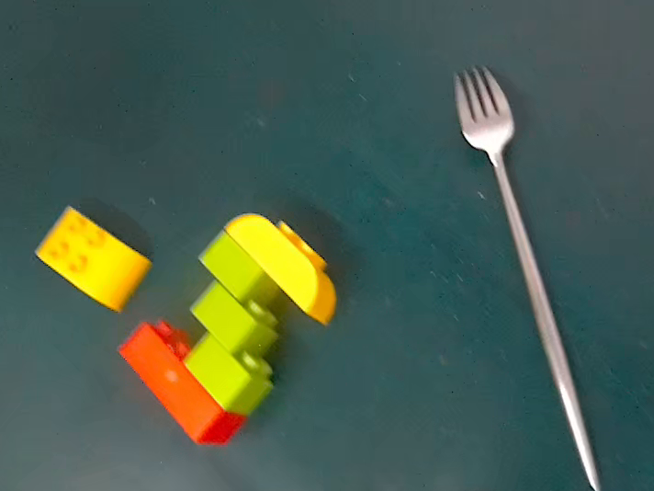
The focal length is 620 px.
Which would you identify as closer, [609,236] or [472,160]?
[609,236]

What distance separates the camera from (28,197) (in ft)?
1.386

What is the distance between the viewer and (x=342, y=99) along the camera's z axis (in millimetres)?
385

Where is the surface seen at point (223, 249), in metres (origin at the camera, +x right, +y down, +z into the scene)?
(-0.052, 0.002, 0.336)

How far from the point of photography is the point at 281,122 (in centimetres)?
39.1

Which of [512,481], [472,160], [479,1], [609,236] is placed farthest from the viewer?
[479,1]

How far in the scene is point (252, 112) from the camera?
39.9cm

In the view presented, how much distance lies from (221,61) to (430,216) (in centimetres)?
17.7

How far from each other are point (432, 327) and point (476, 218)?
62mm

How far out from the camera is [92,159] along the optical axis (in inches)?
16.50

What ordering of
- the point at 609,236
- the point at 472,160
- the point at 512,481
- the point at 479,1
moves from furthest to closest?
1. the point at 479,1
2. the point at 472,160
3. the point at 609,236
4. the point at 512,481

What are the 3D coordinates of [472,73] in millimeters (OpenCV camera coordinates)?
(90, -97, 366)

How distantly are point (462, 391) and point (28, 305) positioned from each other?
0.870 ft

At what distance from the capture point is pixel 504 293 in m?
0.319

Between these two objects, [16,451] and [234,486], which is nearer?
[234,486]

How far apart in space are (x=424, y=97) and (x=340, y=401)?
174mm

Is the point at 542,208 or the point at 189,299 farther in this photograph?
the point at 189,299

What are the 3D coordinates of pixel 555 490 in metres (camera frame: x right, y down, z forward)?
(0.109, 0.107, 0.283)

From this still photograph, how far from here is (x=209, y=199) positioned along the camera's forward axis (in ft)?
1.266

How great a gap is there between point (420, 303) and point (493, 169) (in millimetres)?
83

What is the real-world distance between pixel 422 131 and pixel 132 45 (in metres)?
0.217

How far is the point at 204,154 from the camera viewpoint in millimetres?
398

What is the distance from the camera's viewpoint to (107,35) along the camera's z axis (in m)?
0.452
